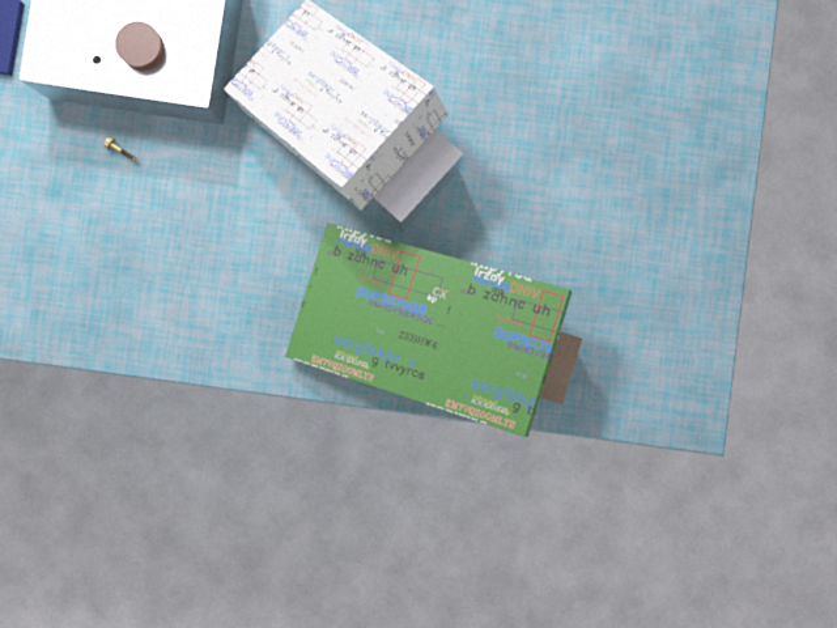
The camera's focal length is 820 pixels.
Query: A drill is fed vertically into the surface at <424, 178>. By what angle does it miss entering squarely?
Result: Approximately 0°
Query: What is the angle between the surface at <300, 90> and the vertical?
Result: Approximately 64°
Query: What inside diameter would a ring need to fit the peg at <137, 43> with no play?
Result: Approximately 3.9 centimetres
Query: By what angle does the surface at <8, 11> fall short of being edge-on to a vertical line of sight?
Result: Approximately 90°
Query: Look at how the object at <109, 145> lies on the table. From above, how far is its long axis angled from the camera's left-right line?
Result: Approximately 32°
